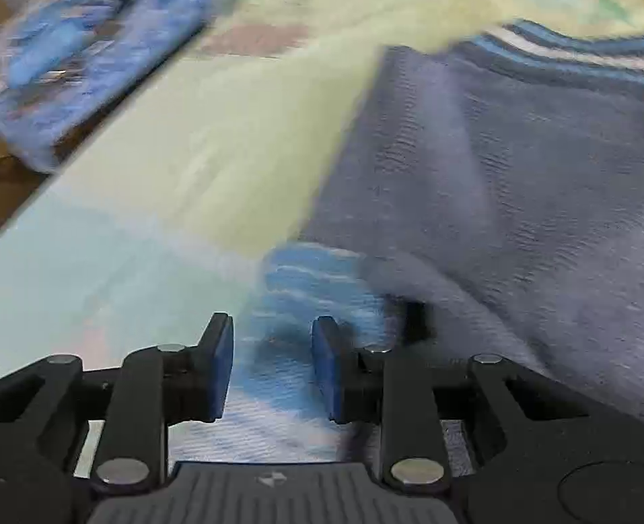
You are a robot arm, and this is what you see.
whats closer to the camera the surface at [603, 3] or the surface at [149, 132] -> the surface at [603, 3]
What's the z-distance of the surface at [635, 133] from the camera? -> 19 cm
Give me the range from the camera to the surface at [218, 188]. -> 29 cm
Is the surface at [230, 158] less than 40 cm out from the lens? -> yes
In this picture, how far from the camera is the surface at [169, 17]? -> 58 cm
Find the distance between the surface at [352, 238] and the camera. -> 21 cm
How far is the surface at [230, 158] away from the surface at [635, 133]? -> 23 cm
